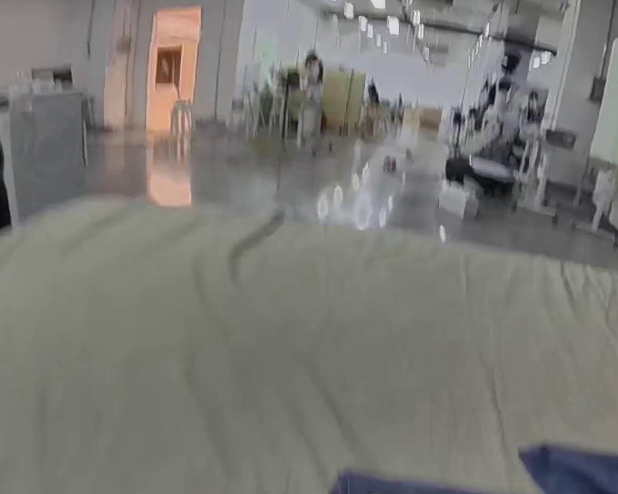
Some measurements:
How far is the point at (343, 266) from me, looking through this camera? 65.1 cm.
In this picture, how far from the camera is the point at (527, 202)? 328.9 cm.
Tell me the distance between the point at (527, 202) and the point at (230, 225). 327.5 cm.
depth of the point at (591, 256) 228.7 cm.
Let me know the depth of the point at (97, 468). 28.5 cm.
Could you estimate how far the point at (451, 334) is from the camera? 50.1 cm.
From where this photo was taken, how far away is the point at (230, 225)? 77.0 cm.
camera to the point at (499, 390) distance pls 40.2 cm.
